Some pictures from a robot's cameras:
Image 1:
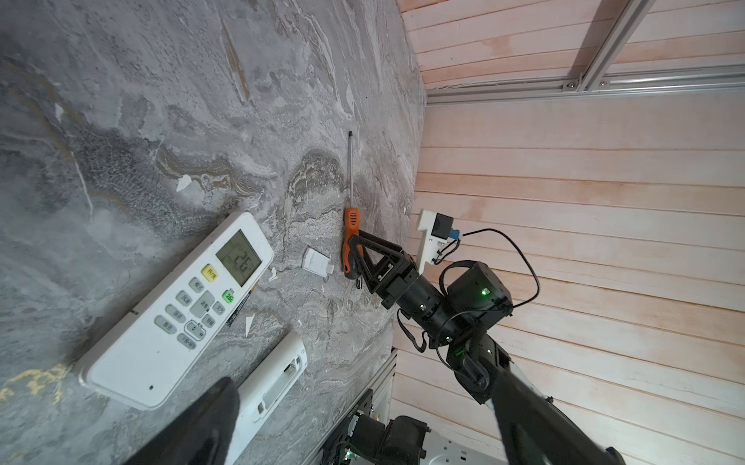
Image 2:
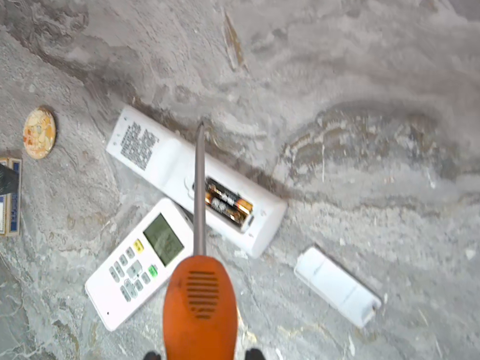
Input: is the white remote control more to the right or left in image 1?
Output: left
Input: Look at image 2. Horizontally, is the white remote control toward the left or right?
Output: left
